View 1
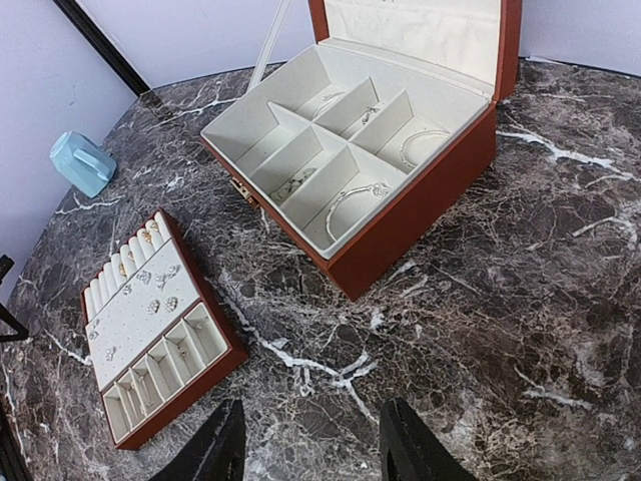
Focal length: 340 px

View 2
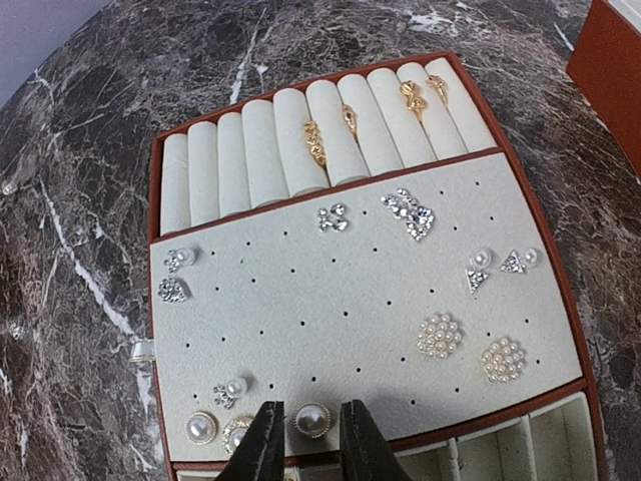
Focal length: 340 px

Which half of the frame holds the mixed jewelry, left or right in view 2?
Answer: right
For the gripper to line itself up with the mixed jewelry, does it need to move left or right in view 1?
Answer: left
